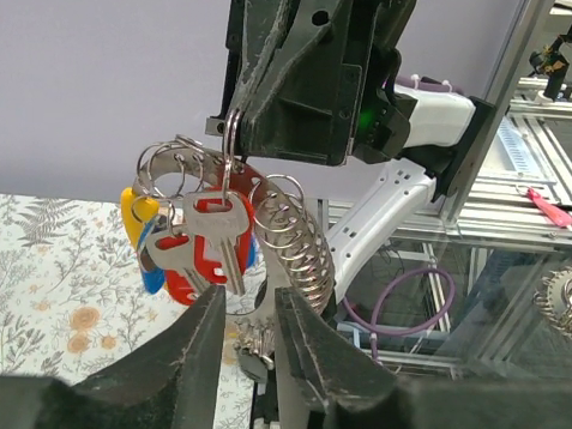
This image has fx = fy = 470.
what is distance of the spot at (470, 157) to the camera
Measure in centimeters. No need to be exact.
roughly 59 cm
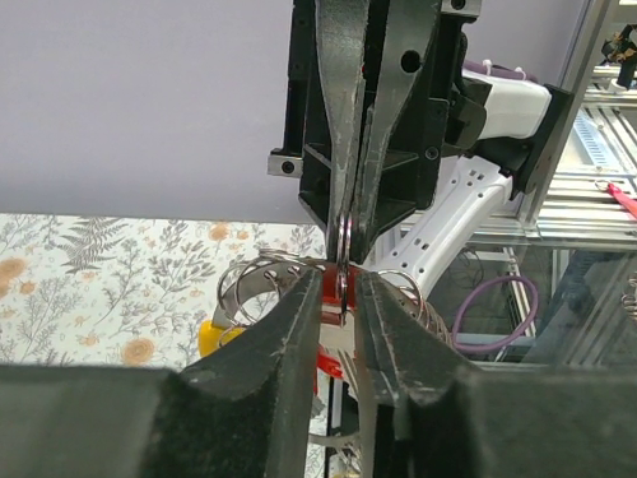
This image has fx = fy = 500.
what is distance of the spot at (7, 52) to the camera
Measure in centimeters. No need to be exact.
roughly 69 cm
